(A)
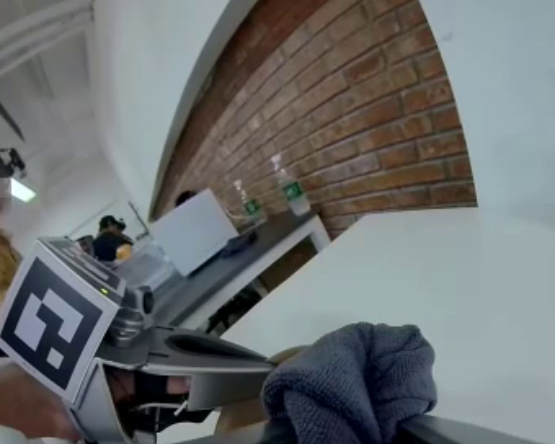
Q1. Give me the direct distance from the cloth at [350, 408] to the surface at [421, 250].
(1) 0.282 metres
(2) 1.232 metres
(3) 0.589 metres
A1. (1)

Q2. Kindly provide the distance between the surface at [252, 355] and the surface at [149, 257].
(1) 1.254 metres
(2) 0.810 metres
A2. (1)

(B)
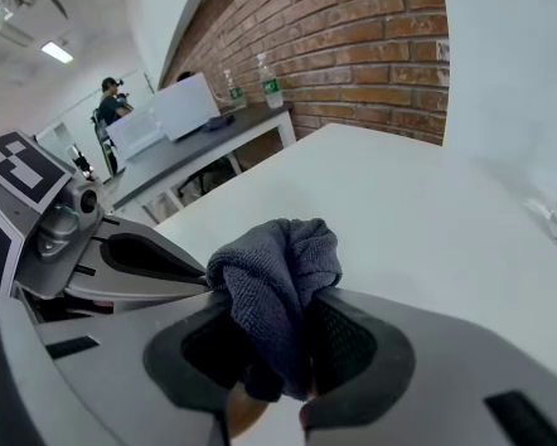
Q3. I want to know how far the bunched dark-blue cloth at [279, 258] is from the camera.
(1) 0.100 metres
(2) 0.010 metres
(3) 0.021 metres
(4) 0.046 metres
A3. (1)

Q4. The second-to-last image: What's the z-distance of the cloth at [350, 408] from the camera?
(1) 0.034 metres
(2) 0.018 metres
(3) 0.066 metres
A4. (3)

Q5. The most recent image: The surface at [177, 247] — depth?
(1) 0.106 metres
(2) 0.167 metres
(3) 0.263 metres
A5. (2)

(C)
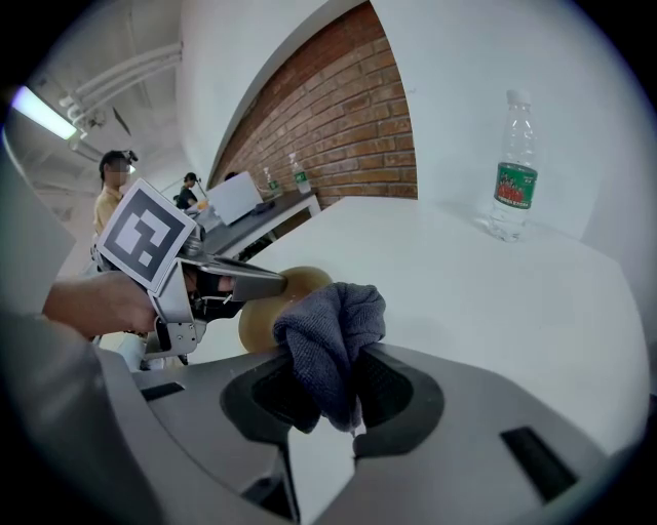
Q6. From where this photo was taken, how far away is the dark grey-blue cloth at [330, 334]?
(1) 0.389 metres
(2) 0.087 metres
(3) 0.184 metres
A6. (2)

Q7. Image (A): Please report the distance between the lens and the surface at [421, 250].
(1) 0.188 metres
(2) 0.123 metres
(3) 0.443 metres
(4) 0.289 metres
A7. (4)

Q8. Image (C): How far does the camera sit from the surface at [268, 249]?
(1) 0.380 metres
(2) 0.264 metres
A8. (1)

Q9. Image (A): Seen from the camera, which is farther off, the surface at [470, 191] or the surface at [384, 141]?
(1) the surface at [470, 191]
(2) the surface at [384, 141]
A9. (2)

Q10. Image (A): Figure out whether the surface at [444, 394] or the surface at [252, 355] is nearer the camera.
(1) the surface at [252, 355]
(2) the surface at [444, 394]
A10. (2)

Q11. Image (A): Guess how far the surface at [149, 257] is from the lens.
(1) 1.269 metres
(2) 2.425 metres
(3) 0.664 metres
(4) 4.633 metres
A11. (1)

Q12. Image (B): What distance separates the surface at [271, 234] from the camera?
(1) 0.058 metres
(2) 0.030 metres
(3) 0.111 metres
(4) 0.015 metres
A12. (3)

